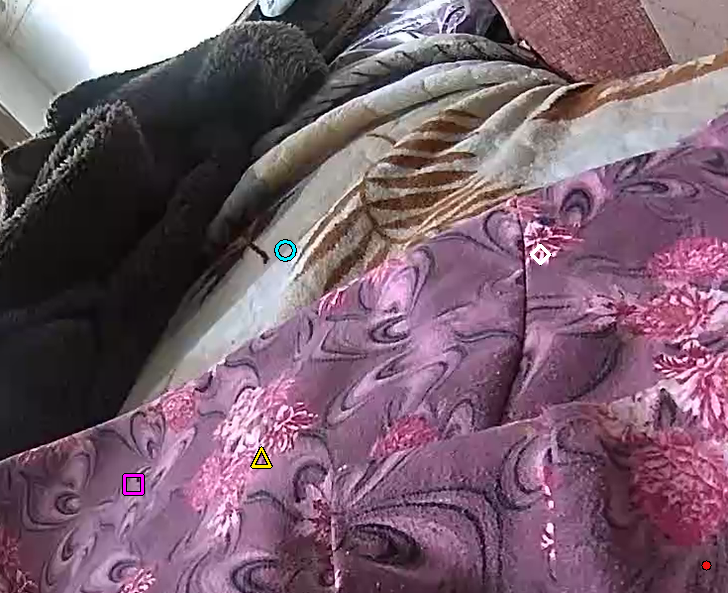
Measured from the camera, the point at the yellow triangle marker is 18.1 centimeters away.
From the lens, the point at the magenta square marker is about 23.9 centimeters away.
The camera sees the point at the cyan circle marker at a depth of 35.6 centimeters.
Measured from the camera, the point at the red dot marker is 8.6 centimeters away.
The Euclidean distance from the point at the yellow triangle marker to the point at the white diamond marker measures 10.6 centimeters.
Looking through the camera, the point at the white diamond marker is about 18.6 centimeters away.
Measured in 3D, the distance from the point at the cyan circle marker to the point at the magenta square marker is 16.5 centimeters.
